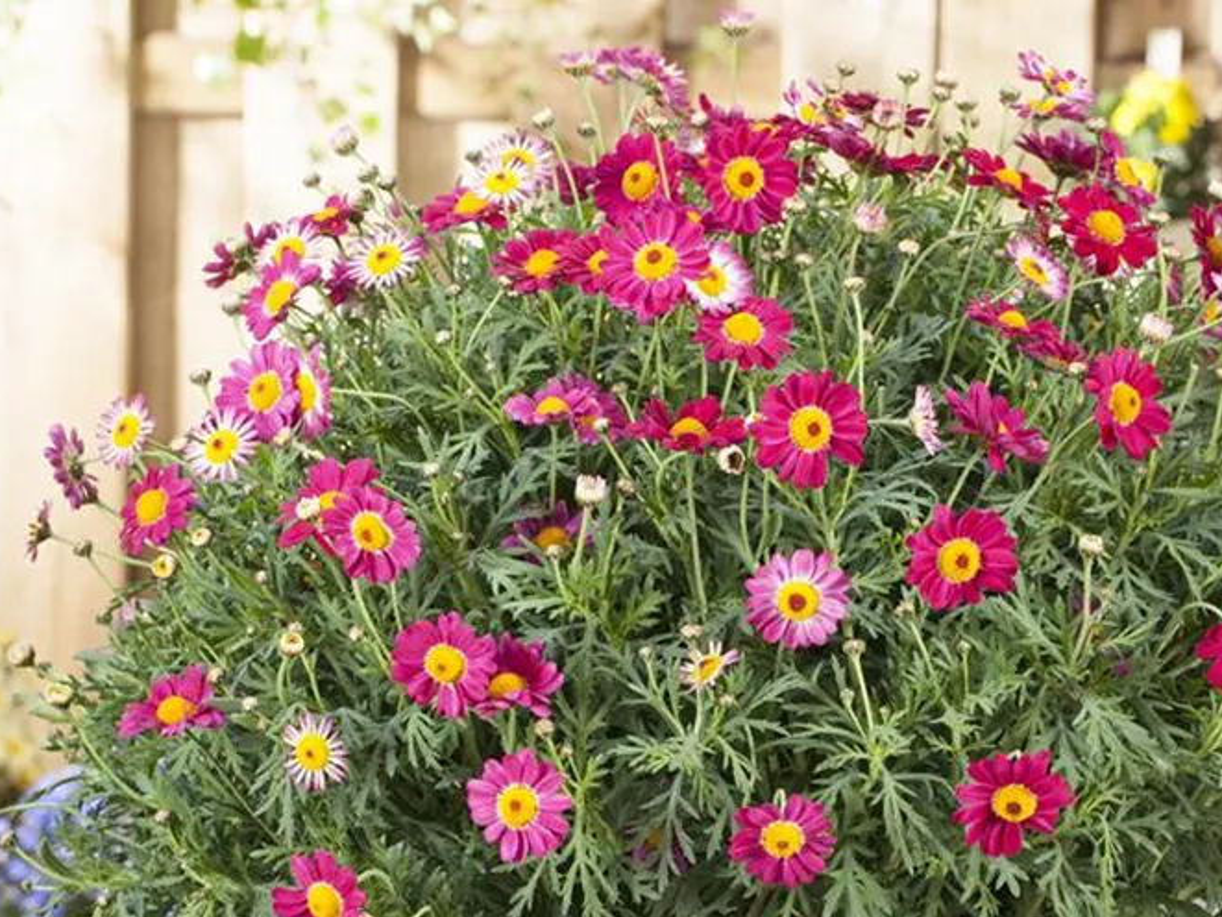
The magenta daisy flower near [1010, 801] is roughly 0.04 metres across.
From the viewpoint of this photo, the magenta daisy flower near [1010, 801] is 1.63 metres away.
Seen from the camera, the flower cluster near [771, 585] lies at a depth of 1.65 metres.
